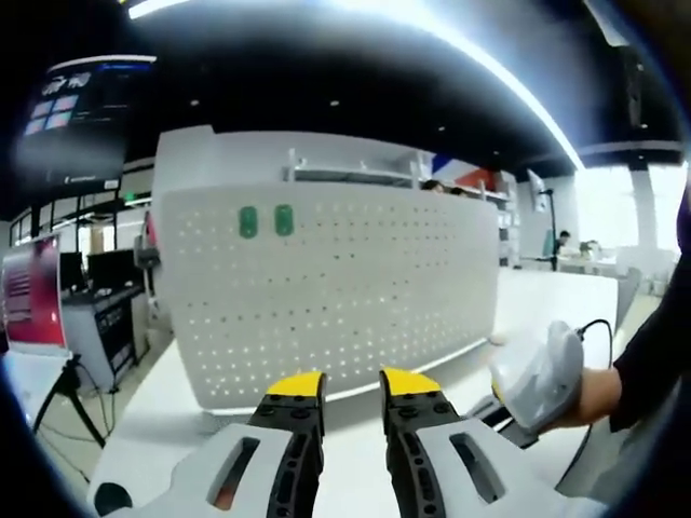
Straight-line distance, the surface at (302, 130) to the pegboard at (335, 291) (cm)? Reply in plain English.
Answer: My estimate is 296.8 centimeters.
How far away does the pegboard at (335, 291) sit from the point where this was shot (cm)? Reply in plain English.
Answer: It's about 35.3 centimeters away.
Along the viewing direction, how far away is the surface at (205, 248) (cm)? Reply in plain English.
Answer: I'd estimate 27.6 centimeters.
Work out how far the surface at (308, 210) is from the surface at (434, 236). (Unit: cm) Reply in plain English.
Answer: Looks like 24.4 centimeters.
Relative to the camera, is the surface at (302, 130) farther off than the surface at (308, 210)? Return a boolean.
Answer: True
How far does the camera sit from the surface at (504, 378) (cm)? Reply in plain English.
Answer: It's 12.1 centimeters away.
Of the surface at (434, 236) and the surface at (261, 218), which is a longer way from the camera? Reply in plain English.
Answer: It would be the surface at (434, 236).
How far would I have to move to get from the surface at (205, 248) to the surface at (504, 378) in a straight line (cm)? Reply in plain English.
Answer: My estimate is 36.4 centimeters.
